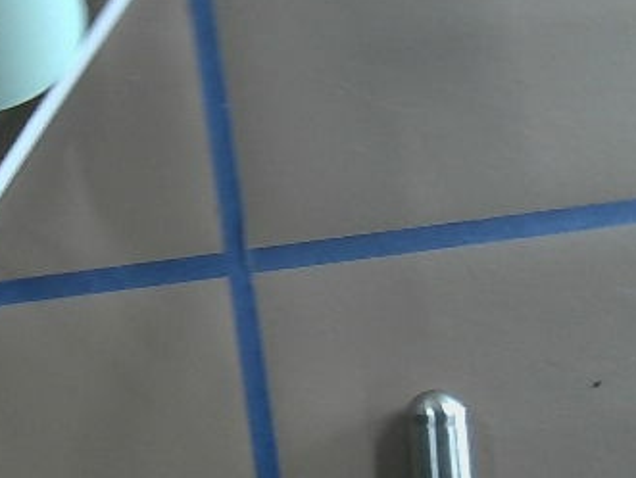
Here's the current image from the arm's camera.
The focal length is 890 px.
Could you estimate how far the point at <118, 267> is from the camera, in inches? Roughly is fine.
The point at <118, 267> sits about 14 in away.

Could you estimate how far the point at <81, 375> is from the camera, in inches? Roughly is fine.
The point at <81, 375> sits about 13 in away.

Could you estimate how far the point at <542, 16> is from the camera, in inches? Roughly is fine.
The point at <542, 16> sits about 15 in away.

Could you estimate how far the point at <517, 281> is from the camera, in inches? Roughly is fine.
The point at <517, 281> sits about 14 in away.

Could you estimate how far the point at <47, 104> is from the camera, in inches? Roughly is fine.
The point at <47, 104> sits about 14 in away.

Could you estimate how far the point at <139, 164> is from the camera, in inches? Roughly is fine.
The point at <139, 164> sits about 14 in away.

